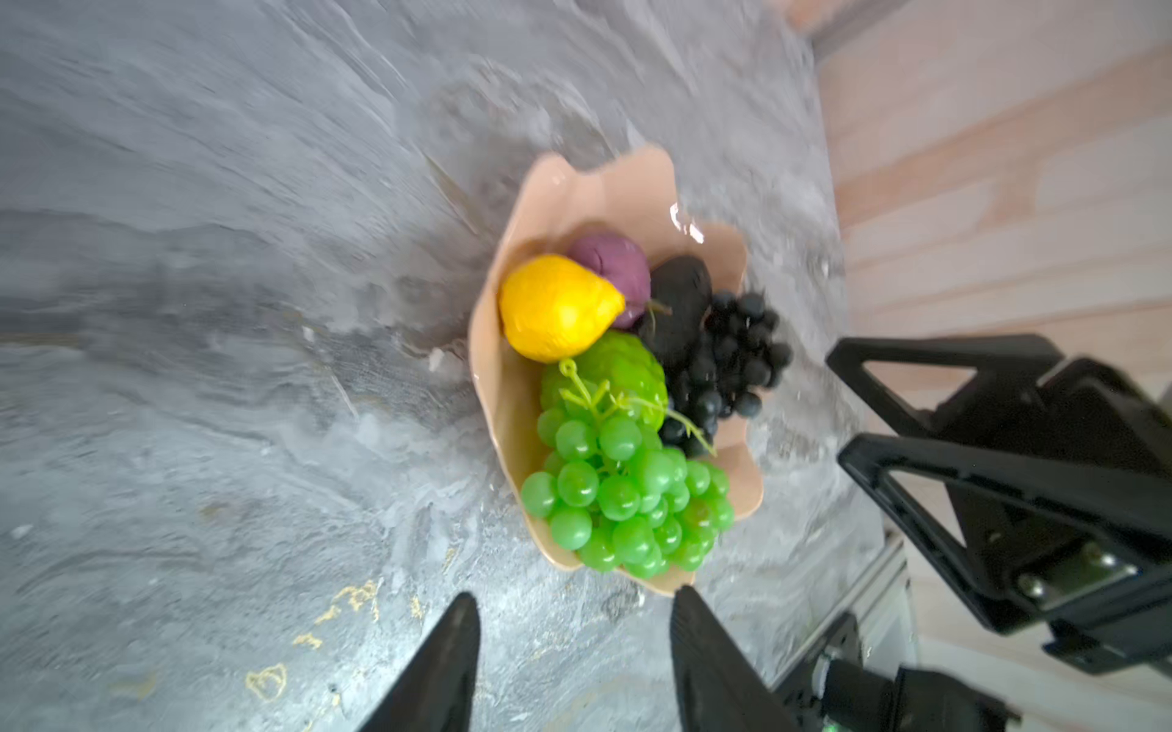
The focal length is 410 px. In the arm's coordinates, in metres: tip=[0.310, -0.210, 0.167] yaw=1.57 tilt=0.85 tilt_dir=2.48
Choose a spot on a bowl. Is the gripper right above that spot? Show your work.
Bowl: at (609, 190)
Spot straight below the gripper: (402, 525)
Error right in the image ≈ 0.100 m
Error up in the image ≈ 0.189 m
Image right, in the arm's axes = (cos(yaw), sin(yaw)) = (cos(1.57), sin(1.57)) = (0.001, 1.000)
Image up, in the arm's axes = (-sin(yaw), cos(yaw)) = (-1.000, 0.001)
Move = error right × image right + error up × image up = 0.100 × (0.001, 1.000) + 0.189 × (-1.000, 0.001) = (-0.189, 0.100) m
Goal = tip + move = (0.310, -0.210) + (-0.189, 0.100) = (0.121, -0.110) m
Length of the move = √((-0.189)² + 0.100²) = 0.214 m
Lined up (within 0.02 m)? 0.214 ≥ 0.02, so no
